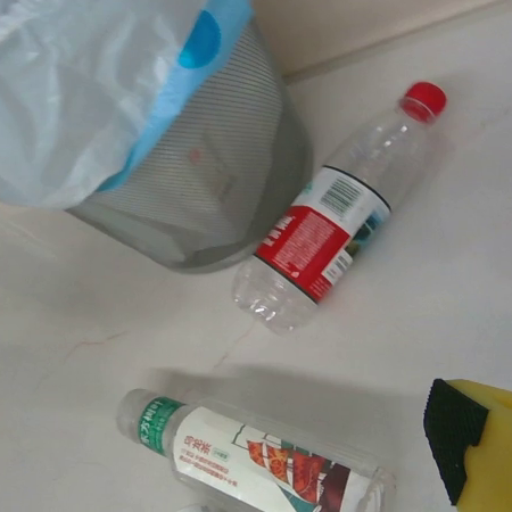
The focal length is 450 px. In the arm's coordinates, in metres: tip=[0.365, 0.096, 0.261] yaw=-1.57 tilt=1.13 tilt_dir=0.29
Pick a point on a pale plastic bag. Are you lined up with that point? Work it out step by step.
Pale plastic bag: at (19, 74)
Where the gripper would land if it went straight down: (413, 485)
Offset right in the picture ≈ -0.096 m
Offset up in the picture ≈ 0.157 m
Picture right, in the arm's axes = (cos(yaw), sin(yaw)) = (cos(-1.57), sin(-1.57)) = (0.001, -1.000)
Picture up, in the arm's axes = (-sin(yaw), cos(yaw)) = (1.000, 0.001)
Move = offset right · picture right + offset up · picture up = -0.096 · (0.001, -1.000) + 0.157 · (1.000, 0.001) = (0.157, 0.096) m
Target = tip + move = (0.365, 0.096) + (0.157, 0.096) = (0.522, 0.192) m
Length of the move = √(0.157² + 0.096²) = 0.184 m
Lined up (within 0.02 m)? 0.184 ≥ 0.02, so no
